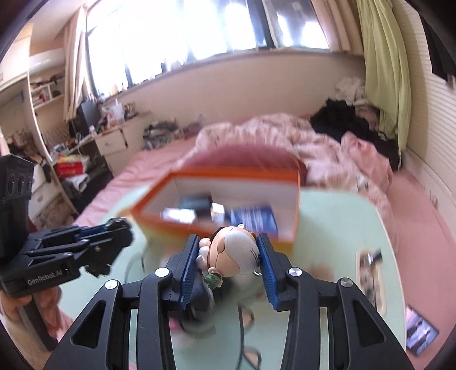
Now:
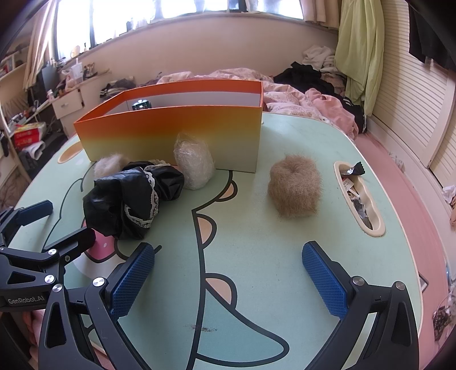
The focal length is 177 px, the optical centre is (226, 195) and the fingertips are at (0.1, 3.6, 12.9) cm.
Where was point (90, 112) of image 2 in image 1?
[144, 200]
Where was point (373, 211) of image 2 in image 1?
[380, 299]
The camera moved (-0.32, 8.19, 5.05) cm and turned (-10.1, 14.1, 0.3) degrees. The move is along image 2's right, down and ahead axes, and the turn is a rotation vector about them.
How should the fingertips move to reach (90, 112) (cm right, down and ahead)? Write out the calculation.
Same point in image 1: (144, 200)
Lens distortion: too large to triangulate
Depth ≈ 18.2 cm
Right of the camera ≈ -20.2 cm
Down from the camera ≈ -12.2 cm
Offset = (right, down, depth) - fingertips = (-20.2, -12.2, 18.2) - (0.1, 3.6, 12.9) = (-20.3, -15.8, 5.3) cm
Between the fingers? no
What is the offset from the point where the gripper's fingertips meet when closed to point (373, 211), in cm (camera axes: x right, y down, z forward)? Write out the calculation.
Same point in image 1: (380, 299)
Lens distortion: too large to triangulate
Depth ≈ 13.5 cm
Right of the camera ≈ 15.2 cm
Down from the camera ≈ 1.7 cm
Offset = (right, down, depth) - fingertips = (15.2, 1.7, 13.5) - (0.1, 3.6, 12.9) = (15.1, -1.9, 0.6) cm
Between the fingers? no
